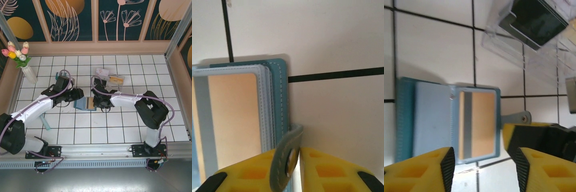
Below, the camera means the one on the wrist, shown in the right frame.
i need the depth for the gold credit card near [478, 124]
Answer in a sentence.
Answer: Seen from the camera, the gold credit card near [478, 124] lies at a depth of 21.3 cm.
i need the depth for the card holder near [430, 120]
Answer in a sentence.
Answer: Seen from the camera, the card holder near [430, 120] lies at a depth of 15.4 cm.
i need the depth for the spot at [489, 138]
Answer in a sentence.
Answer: Seen from the camera, the spot at [489, 138] lies at a depth of 22.3 cm.
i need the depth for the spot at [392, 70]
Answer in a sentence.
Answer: Seen from the camera, the spot at [392, 70] lies at a depth of 17.2 cm.
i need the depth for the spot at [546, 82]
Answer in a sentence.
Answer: Seen from the camera, the spot at [546, 82] lies at a depth of 30.8 cm.
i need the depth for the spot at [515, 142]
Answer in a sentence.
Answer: Seen from the camera, the spot at [515, 142] lies at a depth of 18.9 cm.
